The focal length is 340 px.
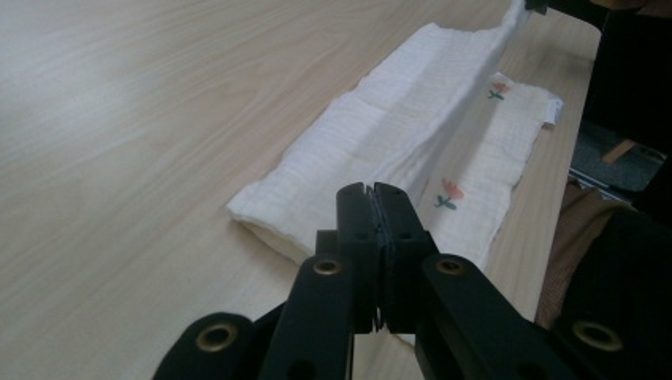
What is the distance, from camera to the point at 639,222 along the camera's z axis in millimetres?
319

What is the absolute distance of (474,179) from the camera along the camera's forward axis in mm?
244

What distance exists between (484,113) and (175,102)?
0.818ft

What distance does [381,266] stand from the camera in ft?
0.269

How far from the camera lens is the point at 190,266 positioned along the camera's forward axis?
0.174 m

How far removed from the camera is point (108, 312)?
0.155 metres

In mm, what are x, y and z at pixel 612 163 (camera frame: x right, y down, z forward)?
(1135, -104, 1387)

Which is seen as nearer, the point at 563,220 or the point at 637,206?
the point at 563,220

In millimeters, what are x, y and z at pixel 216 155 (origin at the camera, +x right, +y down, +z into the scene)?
(-76, -22, 221)

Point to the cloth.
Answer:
(412,135)

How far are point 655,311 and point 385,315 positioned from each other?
269mm

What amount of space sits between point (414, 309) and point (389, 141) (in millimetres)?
173

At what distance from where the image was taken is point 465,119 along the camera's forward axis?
28.5cm

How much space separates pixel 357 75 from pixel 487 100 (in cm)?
12.0

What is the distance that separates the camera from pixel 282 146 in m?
0.235

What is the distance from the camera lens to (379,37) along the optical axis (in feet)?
1.149

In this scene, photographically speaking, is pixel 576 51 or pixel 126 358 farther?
pixel 576 51

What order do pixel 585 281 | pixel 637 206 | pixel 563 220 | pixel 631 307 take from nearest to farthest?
pixel 631 307
pixel 585 281
pixel 563 220
pixel 637 206
